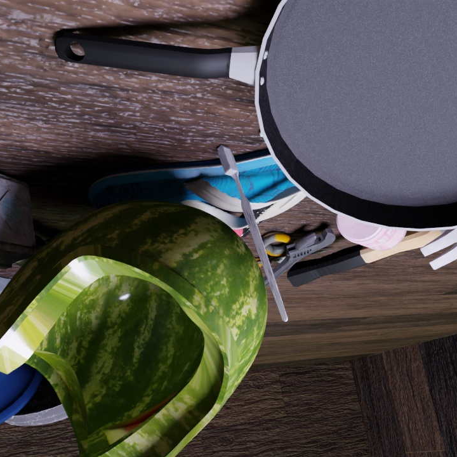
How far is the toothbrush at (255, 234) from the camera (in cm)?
51.4
